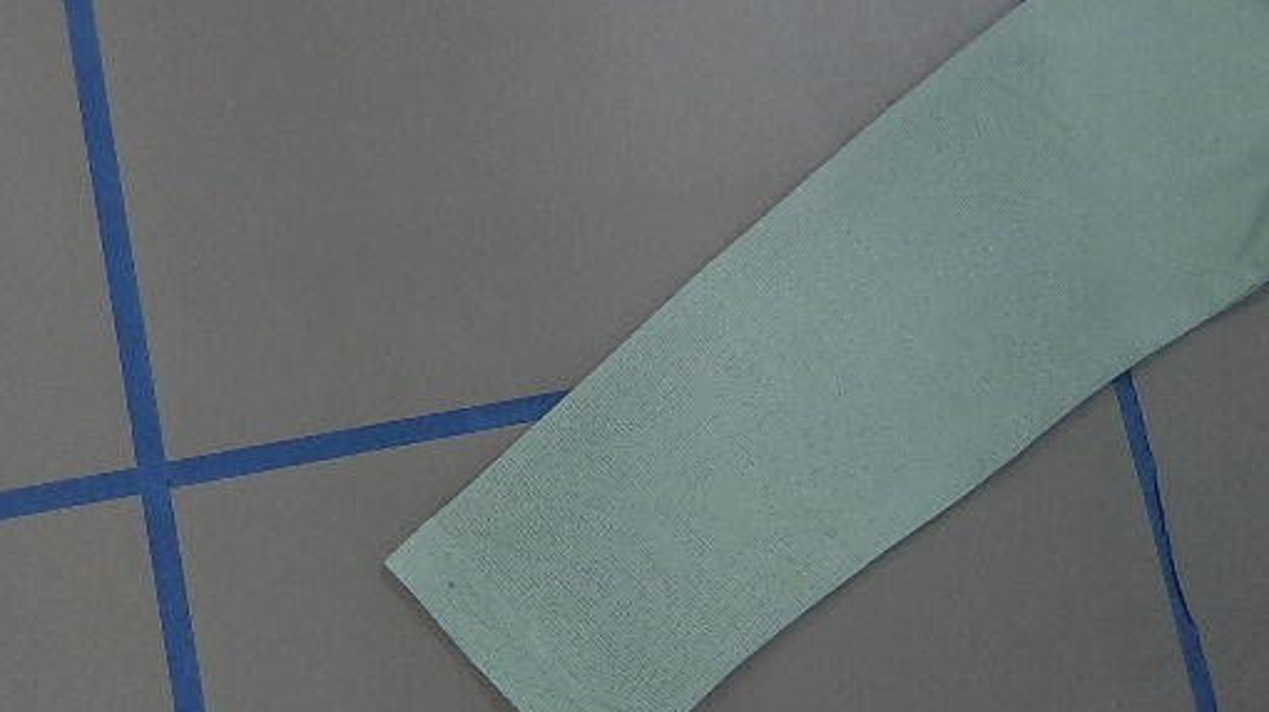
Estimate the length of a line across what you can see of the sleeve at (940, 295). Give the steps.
True size ≈ 14.7 cm
Edge pixels: (824, 164), (1051, 421)
Apparent size = sqrt((1051 - 824)^2 + (421 - 164)^2) = 343 px
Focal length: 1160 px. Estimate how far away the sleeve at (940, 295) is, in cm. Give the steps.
Distance from the camera = focal length * true size / apparent size = 1160 * 14.7 / 343 = 49.7 cm
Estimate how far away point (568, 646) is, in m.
0.44
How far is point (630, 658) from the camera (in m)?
0.44
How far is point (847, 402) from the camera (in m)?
0.48
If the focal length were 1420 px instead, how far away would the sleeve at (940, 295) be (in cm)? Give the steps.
Distance from the camera = focal length * true size / apparent size = 1420 * 14.7 / 343 = 60.9 cm
